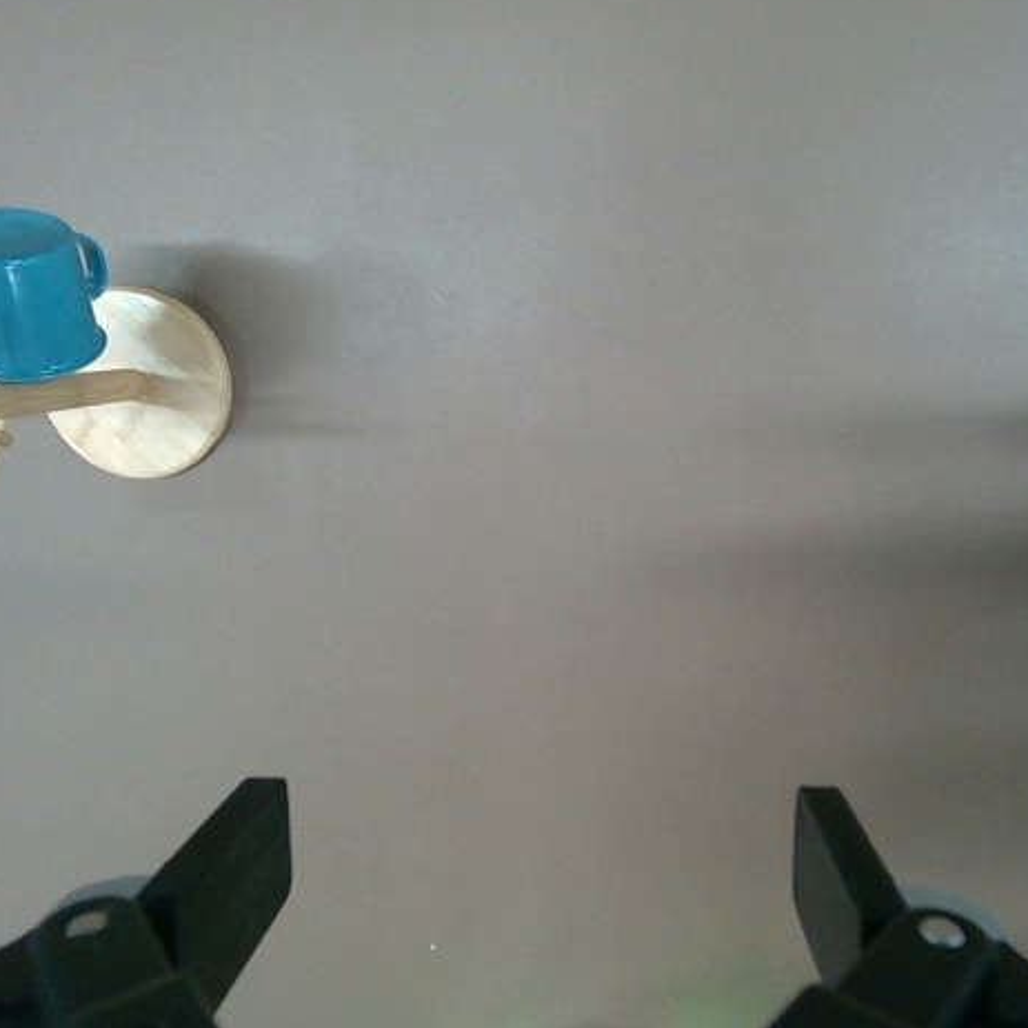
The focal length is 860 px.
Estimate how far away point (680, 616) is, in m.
0.622
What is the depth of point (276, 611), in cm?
62.9
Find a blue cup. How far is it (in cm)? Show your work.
Position in the image: (21, 278)
Edge pixels: (18, 209), (18, 380)
Size in pixels = 380 - 209 = 171 px
Physical size ≈ 9.0 cm
Distance from the camera = focal length · physical size / size in pixels = 860 · 9.0 / 171 = 45.3 cm
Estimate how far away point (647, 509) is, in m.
0.607
